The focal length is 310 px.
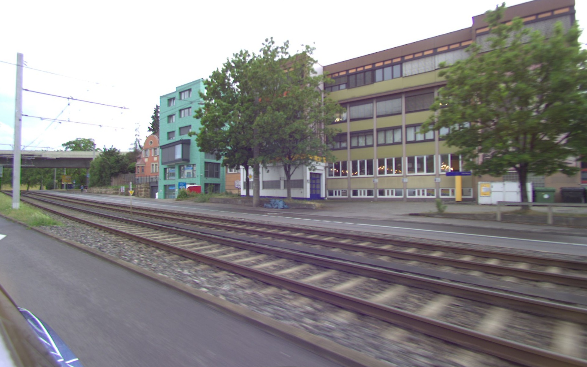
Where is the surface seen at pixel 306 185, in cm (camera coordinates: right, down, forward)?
(191, 33, 3358)

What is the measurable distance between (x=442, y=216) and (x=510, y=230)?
4561mm

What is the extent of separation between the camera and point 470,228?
13051 millimetres

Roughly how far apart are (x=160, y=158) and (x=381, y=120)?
3956 centimetres

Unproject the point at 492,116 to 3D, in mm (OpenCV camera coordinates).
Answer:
(9143, -2899, 13706)

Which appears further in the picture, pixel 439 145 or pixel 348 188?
pixel 348 188

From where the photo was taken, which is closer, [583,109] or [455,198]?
[583,109]

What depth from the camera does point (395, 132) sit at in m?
32.9

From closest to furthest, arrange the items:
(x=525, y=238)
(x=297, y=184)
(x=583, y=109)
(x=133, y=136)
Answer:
(x=525, y=238), (x=583, y=109), (x=297, y=184), (x=133, y=136)

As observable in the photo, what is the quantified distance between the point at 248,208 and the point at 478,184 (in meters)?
20.3

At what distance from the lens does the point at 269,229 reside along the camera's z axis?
11741 millimetres

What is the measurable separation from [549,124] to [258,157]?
1763 centimetres

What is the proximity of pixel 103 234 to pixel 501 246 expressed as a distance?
11.9 m

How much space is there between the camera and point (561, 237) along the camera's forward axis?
11.0 meters

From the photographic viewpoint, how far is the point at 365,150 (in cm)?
3444

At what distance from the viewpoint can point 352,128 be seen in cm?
3543

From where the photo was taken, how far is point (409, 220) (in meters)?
16.0

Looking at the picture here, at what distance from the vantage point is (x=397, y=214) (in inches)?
753

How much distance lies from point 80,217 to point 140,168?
53.2m

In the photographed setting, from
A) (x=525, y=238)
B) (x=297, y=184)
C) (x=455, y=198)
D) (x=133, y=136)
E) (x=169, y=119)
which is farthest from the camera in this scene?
(x=133, y=136)

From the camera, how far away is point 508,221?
1496 cm

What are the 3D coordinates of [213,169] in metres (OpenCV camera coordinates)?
(-13.19, -2.18, 53.28)

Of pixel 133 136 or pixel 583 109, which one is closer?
pixel 583 109
